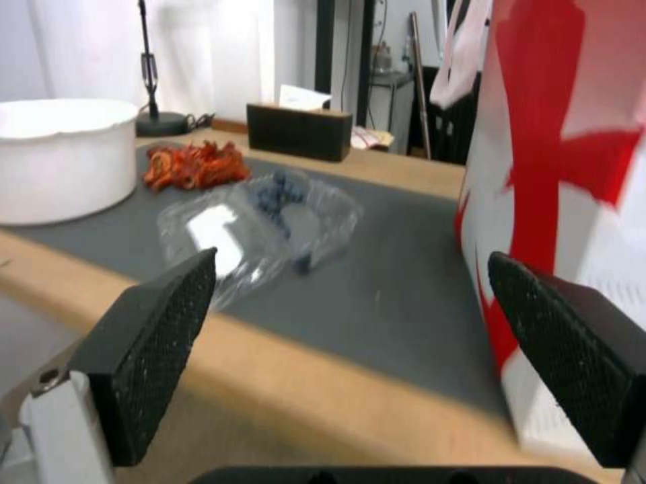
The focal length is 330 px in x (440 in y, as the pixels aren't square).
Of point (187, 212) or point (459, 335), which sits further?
point (187, 212)

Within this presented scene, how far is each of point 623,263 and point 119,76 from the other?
1285 mm

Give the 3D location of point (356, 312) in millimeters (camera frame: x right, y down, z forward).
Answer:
(31, 49, 327)

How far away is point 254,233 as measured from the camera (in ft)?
1.245

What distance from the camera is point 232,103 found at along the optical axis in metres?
0.898

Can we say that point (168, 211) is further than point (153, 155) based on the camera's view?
No

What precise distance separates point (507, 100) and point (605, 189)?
108 mm

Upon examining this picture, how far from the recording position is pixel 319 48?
944 mm

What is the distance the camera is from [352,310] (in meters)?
0.328

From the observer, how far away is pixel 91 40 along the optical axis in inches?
41.23

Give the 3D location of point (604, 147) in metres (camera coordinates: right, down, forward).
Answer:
(0.141, -0.038, 0.164)

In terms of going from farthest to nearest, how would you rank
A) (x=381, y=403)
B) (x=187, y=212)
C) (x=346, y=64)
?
(x=346, y=64), (x=187, y=212), (x=381, y=403)

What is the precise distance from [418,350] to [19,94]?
4.739 ft

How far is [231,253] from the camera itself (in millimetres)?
348

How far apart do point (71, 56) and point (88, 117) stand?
0.783 metres

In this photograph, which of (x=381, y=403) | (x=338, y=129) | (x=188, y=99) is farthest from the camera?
(x=188, y=99)

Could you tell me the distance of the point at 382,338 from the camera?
0.299m

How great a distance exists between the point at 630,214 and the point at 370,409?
0.175 metres

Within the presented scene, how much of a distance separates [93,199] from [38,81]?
1.045m

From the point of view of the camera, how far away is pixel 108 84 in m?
1.082

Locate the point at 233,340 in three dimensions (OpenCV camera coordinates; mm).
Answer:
(-81, 62, 288)

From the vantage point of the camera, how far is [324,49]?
0.942 metres
